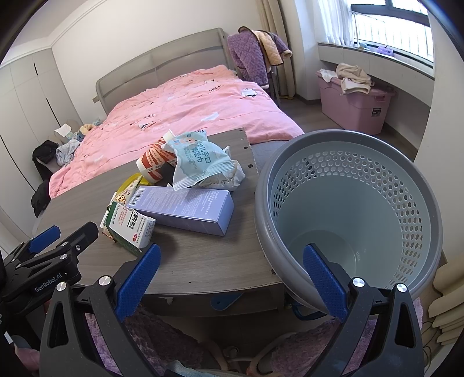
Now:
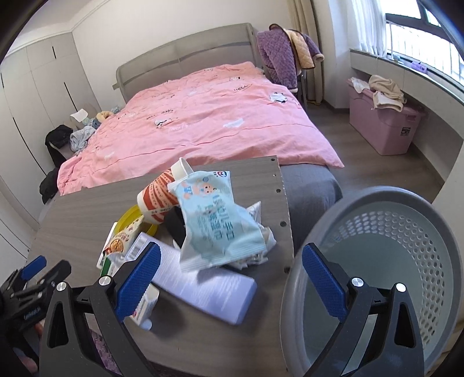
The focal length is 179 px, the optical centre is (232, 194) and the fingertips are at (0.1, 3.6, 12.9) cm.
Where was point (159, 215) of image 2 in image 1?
[154, 172]
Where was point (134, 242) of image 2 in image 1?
[134, 193]
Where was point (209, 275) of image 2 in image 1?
[195, 195]
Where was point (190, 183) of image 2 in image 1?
[178, 138]
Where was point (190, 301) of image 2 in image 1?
[181, 215]
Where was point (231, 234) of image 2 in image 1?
[208, 158]
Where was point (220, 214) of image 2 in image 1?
[200, 148]
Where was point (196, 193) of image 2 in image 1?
[182, 142]
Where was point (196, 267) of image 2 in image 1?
[185, 186]
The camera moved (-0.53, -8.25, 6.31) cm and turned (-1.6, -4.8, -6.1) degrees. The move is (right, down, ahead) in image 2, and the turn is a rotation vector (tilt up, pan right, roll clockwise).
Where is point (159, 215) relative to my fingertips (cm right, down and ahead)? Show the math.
Same point in image 1: (154, 172)
Lens distortion: too large to triangulate
Estimated depth ~ 21.4 cm
Right of the camera ~ -9.3 cm
Down from the camera ~ 2.7 cm
From the fingertips = (right, down, depth) - fingertips = (-9.3, 2.7, 21.4) - (0.1, 3.6, 12.9) = (-9.4, -0.9, 8.5) cm
Between the fingers? no
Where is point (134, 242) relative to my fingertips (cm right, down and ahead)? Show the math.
Same point in image 1: (134, 193)
Lens distortion: too large to triangulate
Estimated depth ~ 19.2 cm
Right of the camera ~ -12.2 cm
Down from the camera ~ 5.9 cm
From the fingertips = (right, down, depth) - fingertips = (-12.2, 5.9, 19.2) - (0.1, 3.6, 12.9) = (-12.3, 2.3, 6.3) cm
Between the fingers? no
